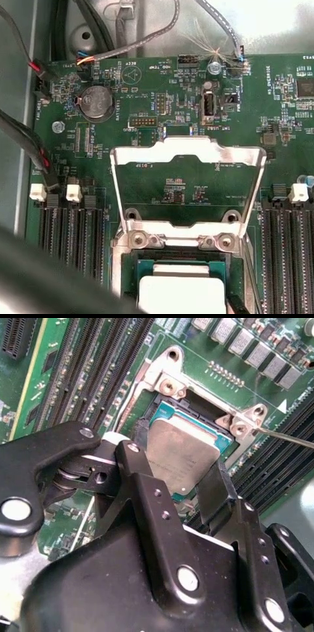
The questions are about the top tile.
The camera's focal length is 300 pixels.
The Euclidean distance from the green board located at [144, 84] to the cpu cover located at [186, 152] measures 3 inches.
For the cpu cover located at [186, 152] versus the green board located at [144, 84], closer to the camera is the cpu cover.
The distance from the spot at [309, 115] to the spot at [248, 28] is 3 inches.
